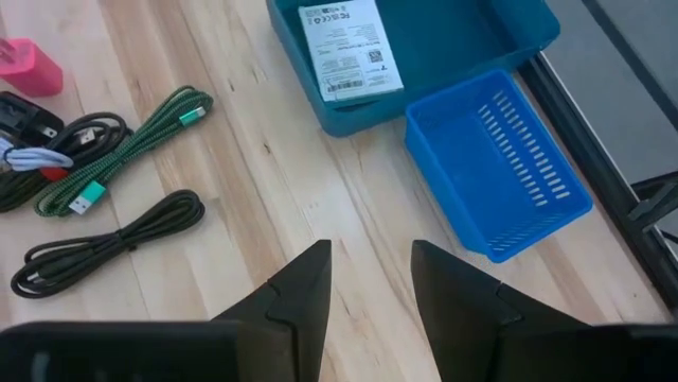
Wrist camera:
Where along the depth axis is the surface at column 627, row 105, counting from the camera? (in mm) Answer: 1486
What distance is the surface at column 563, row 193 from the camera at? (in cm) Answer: 32
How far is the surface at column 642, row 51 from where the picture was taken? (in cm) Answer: 158
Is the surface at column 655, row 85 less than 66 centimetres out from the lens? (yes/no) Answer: no
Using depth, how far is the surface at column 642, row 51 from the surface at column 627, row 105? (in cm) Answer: 33
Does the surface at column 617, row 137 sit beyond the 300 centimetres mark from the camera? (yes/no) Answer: no
